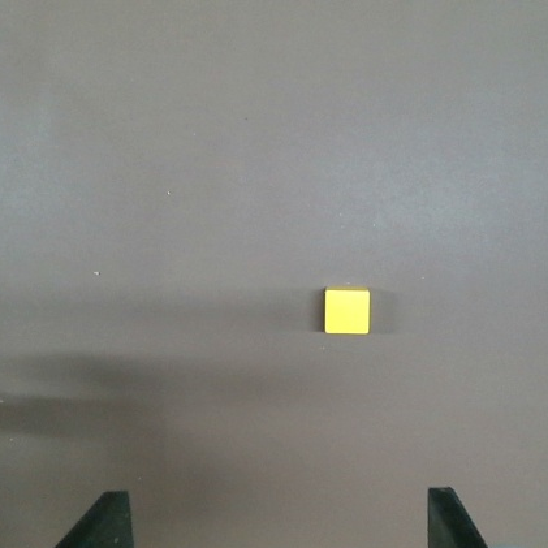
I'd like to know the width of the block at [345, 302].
Looks like 5.1cm.

